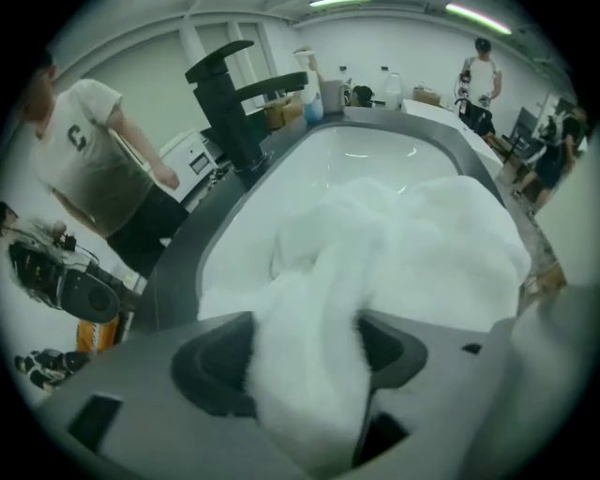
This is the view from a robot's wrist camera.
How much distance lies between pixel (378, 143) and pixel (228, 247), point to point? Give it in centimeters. 33.9 centimeters
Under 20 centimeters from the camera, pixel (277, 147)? No
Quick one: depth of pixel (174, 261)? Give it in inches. 6.7 inches
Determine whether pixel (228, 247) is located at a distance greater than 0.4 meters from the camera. No
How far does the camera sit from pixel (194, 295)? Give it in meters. 0.141 meters
